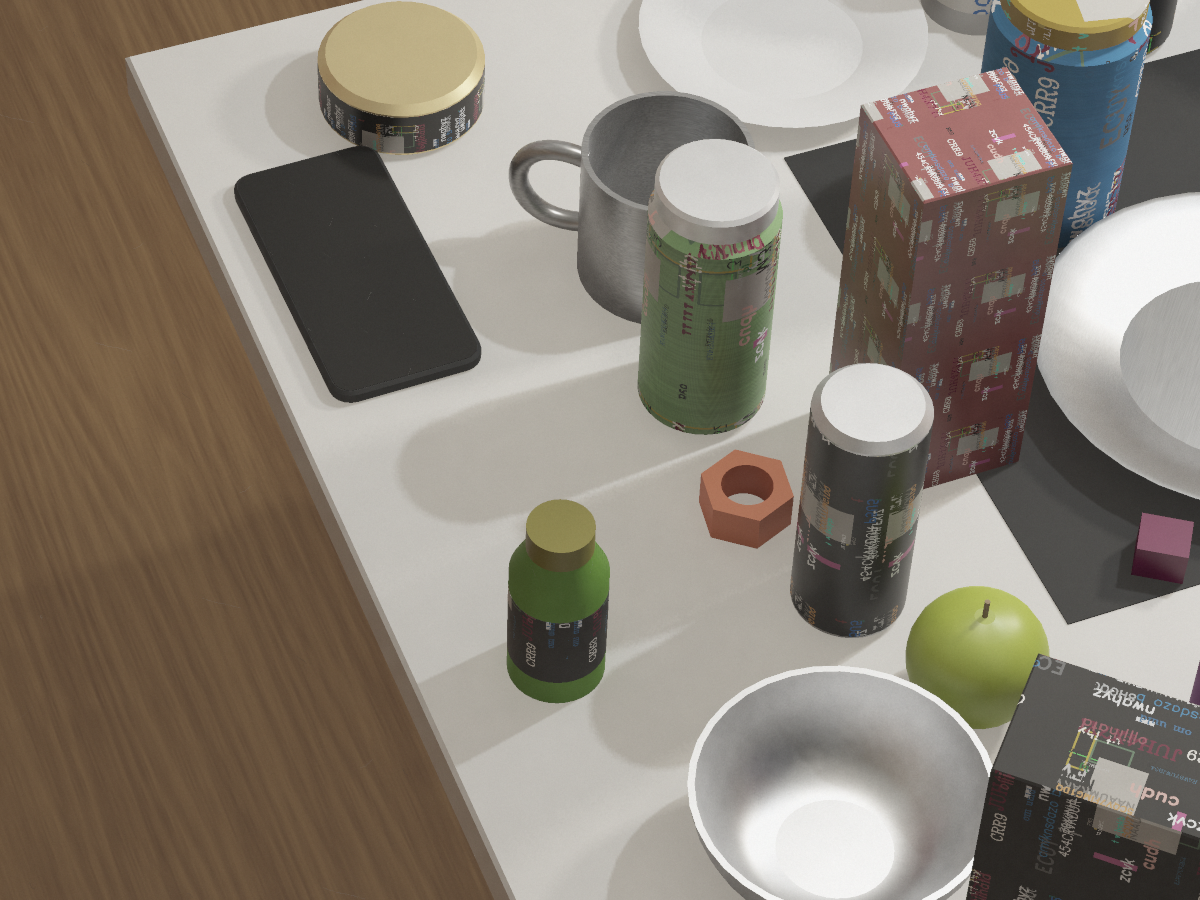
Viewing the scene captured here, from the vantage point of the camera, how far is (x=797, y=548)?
1612 mm

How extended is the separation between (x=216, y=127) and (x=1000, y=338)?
0.445m

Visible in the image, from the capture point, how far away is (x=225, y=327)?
2.716m

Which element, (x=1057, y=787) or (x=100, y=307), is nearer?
(x=1057, y=787)

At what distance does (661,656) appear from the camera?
1622mm

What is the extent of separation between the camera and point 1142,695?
4.465 feet

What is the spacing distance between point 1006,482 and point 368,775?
855 millimetres

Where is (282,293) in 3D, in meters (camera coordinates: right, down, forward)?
(-0.155, -0.076, 1.756)

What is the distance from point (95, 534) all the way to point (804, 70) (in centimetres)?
88.7

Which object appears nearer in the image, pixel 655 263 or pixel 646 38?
pixel 655 263

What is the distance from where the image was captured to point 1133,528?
1.679 meters

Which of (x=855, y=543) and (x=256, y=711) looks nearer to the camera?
(x=855, y=543)

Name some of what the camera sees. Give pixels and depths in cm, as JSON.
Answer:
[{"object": "phone", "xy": [356, 274], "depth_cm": 176.0}, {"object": "bowl", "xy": [839, 789], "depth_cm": 157.1}]

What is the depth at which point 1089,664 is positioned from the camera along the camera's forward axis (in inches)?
64.04

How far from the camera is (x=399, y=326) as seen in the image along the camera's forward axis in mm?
1738

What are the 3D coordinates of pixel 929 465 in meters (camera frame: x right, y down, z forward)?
(0.153, 0.007, 1.678)

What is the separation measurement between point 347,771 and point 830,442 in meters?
0.977

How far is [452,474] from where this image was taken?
1689 millimetres
